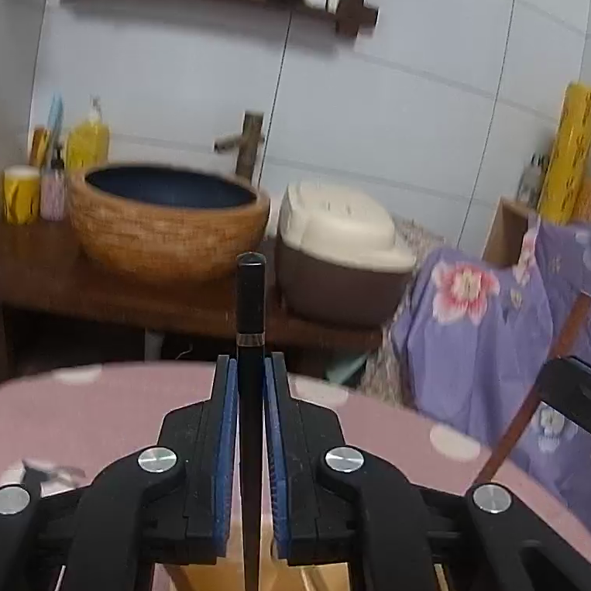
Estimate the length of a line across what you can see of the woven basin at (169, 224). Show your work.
Real span ~ 34.8 cm
Opposite edges: (67, 219), (263, 232)
Span in the image = sqrt((263 - 67)**2 + (232 - 219)**2) = 196 px
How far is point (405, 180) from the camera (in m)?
1.194
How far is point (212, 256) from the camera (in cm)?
78.7
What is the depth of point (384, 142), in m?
1.155
